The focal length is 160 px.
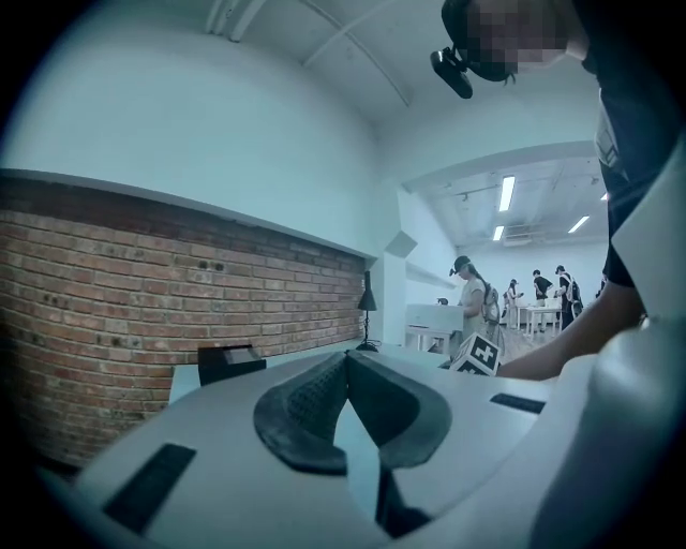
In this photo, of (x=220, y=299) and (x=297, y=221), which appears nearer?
(x=220, y=299)

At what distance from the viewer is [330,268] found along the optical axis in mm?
1131

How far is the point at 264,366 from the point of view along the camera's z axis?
55.0 centimetres

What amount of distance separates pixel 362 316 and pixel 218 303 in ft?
3.48

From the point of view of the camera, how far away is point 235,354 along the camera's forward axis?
1.848ft

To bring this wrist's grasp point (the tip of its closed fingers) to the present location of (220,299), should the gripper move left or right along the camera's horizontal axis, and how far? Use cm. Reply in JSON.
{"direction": "left", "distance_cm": 57.6}

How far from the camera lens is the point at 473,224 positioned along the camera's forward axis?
139.21 inches

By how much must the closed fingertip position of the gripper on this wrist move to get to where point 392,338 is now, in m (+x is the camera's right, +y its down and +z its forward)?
(0.399, 0.511, 1.188)

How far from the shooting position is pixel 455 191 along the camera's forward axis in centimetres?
257.1

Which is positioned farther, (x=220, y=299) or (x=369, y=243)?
(x=369, y=243)

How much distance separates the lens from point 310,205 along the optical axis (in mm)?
861

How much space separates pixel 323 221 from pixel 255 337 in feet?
2.41

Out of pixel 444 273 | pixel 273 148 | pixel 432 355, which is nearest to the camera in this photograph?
pixel 273 148

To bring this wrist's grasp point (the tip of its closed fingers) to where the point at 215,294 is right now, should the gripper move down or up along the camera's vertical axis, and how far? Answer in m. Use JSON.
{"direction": "down", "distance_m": 0.046}

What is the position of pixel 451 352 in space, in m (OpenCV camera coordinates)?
(1.094, 0.821, 1.390)

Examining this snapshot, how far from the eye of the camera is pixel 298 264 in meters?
0.95

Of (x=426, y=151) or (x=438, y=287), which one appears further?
(x=438, y=287)

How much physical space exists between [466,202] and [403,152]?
239.3 cm

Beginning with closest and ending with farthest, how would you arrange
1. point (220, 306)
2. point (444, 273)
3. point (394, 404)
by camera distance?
point (394, 404) < point (220, 306) < point (444, 273)

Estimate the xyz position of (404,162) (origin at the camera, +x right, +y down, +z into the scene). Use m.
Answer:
(0.578, -1.071, 1.347)

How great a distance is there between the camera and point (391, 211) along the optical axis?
1287 millimetres

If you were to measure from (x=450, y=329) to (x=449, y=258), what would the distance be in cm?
299.2

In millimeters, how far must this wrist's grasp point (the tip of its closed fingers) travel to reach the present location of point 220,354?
724

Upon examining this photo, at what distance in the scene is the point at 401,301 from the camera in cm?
145.1

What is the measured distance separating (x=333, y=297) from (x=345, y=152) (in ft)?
3.75

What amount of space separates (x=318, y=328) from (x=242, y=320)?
1.570 ft

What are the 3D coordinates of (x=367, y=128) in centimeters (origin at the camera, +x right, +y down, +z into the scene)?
(24.6, -162.5, 145.7)
